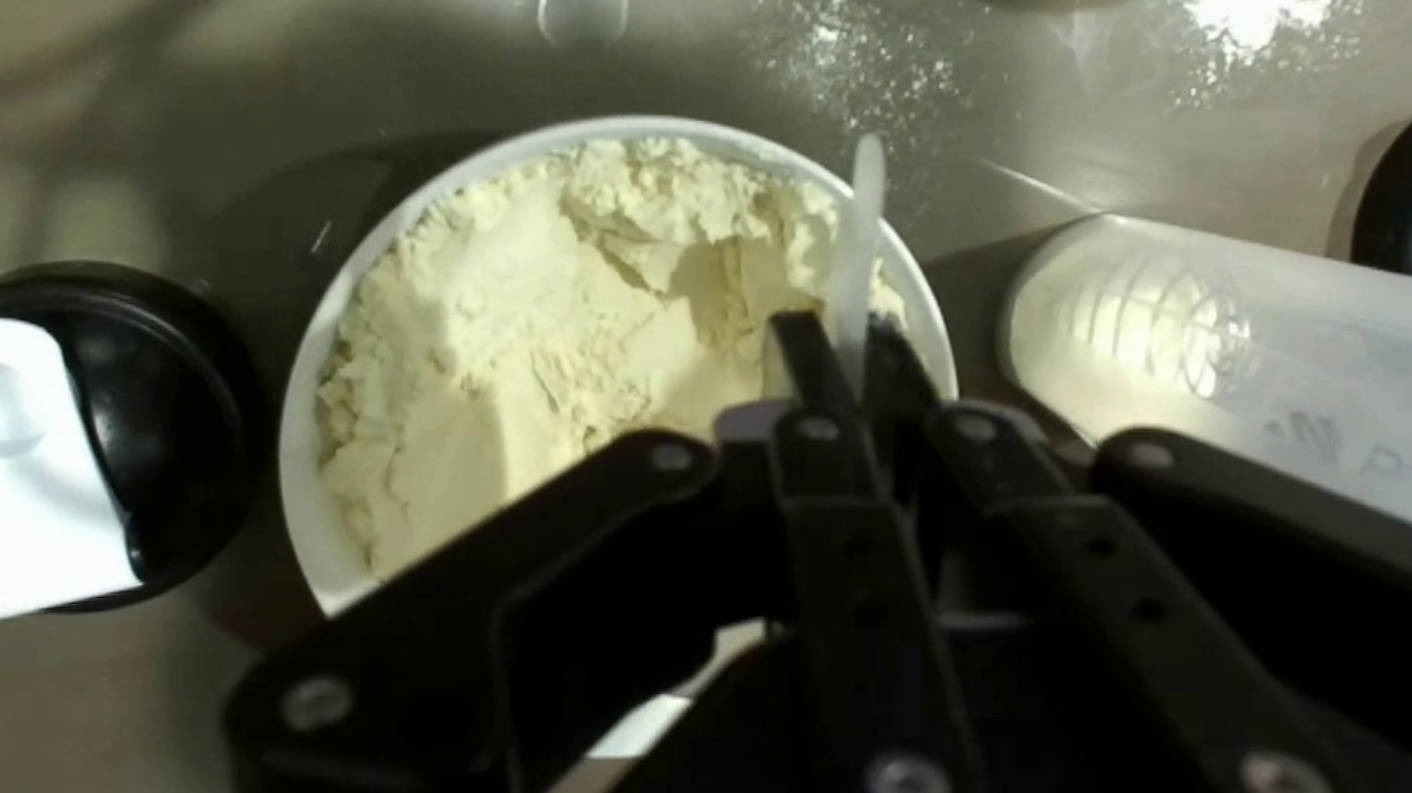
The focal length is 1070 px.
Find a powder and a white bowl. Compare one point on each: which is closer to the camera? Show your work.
Powder: pixel (556, 317), depth ≈ 28.4 cm
White bowl: pixel (329, 558), depth ≈ 24.8 cm
Compare the depths: 24.8 < 28.4
Answer: white bowl
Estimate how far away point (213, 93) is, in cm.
28.2
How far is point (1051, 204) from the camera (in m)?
0.33
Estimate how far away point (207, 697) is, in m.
0.32
